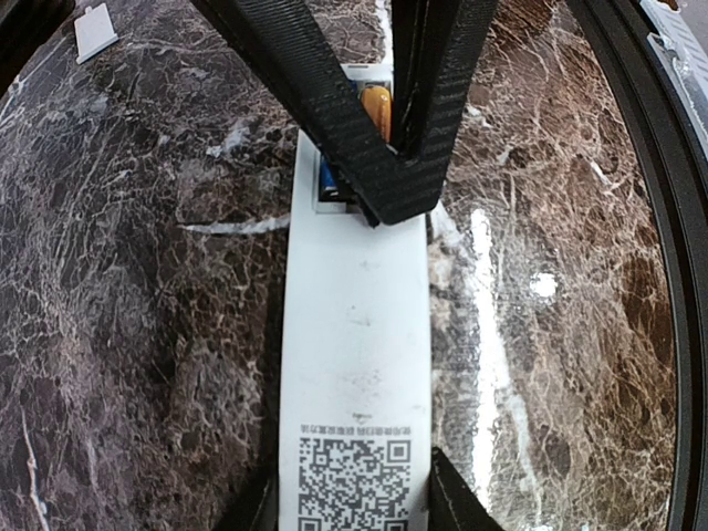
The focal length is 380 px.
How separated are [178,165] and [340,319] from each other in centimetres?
8.8

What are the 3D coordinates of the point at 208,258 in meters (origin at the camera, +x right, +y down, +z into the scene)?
(-0.044, -0.003, 0.116)

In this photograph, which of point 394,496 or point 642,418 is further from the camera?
point 642,418

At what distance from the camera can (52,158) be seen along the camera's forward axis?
13.3 centimetres

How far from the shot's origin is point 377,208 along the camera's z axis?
0.273ft

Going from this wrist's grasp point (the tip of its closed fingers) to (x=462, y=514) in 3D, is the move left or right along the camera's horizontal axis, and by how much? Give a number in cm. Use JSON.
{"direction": "right", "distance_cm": 2.0}

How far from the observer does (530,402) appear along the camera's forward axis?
0.100m

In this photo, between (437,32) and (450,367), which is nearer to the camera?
(437,32)

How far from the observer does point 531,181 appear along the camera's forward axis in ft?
0.404

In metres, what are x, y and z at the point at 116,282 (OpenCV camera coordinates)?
(-0.078, 0.005, 0.114)

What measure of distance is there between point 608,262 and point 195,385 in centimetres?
14.5

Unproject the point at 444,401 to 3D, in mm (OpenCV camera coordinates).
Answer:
(28, 38, 102)

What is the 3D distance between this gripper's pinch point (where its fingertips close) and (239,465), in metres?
0.033

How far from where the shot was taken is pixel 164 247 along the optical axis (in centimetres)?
11.8

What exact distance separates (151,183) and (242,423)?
0.297ft

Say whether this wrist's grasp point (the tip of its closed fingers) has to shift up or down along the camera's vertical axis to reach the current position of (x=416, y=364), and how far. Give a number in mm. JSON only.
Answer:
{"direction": "up", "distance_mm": 32}

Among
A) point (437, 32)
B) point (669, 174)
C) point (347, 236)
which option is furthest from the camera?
point (669, 174)

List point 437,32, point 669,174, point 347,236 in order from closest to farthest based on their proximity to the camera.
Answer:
point 437,32 → point 347,236 → point 669,174

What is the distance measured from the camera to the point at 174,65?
0.478 feet

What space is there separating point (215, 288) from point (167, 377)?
3.2cm

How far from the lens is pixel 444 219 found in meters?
0.119

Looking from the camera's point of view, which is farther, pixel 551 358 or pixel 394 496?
pixel 551 358

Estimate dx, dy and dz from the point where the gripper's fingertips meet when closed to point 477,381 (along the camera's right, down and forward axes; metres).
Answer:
(0.036, -0.021, 0.011)

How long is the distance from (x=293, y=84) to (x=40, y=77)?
211mm

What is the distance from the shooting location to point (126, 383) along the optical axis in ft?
0.340

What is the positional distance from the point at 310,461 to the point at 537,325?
0.257 ft

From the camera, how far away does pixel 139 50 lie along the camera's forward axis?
0.498ft
